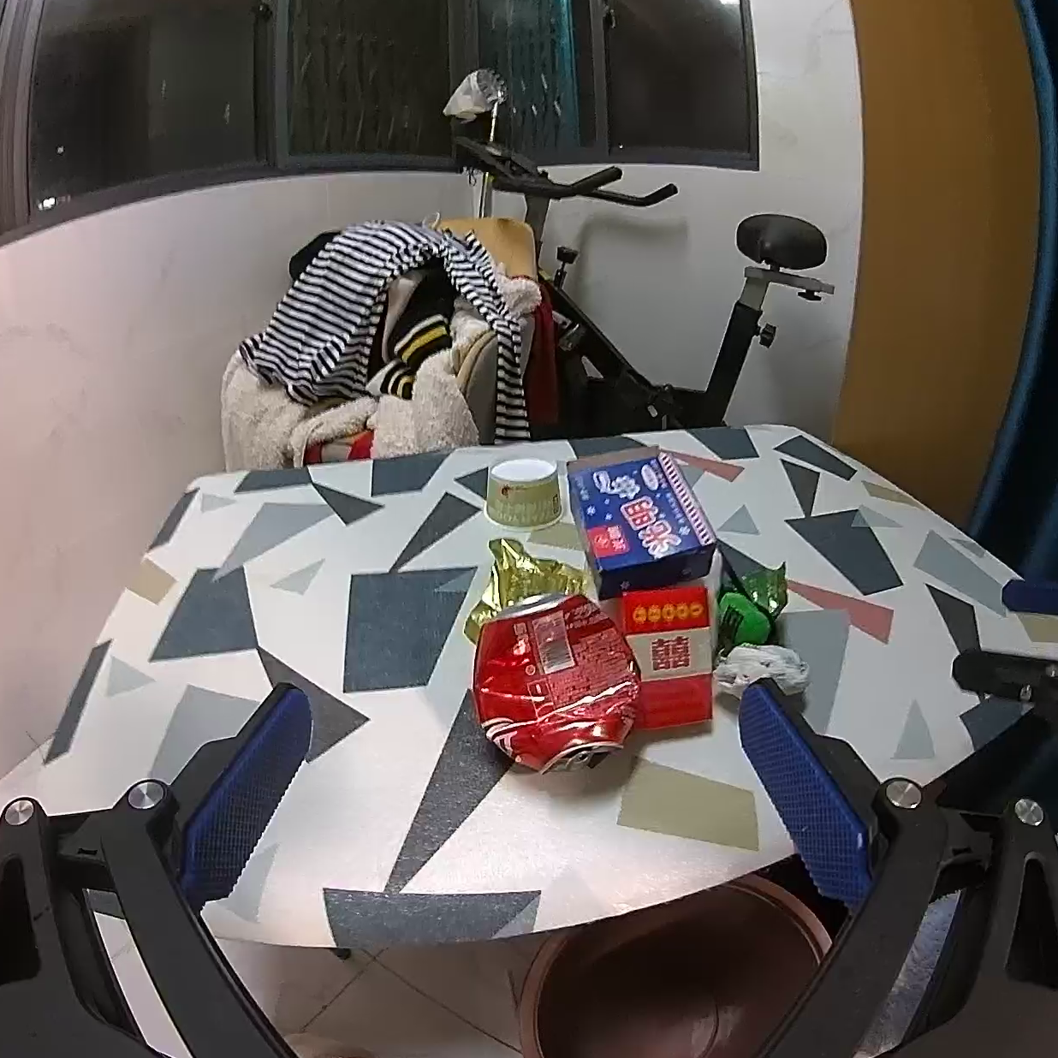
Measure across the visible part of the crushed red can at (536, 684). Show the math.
Actual size ~ 10.2 cm
Opposite edges: (472, 694), (639, 670)
Size in pixels = sqrt((639 - 472)**2 + (694 - 670)**2) = 169 px
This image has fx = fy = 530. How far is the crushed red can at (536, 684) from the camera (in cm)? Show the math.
Distance from the camera = focal length * actual size / size in pixels = 530 * 10.2 / 169 = 32.0 cm
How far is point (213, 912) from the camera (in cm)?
21.0
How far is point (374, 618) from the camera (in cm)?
43.1
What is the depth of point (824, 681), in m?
0.342
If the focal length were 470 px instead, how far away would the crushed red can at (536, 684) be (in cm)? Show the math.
Distance from the camera = focal length * actual size / size in pixels = 470 * 10.2 / 169 = 28.4 cm
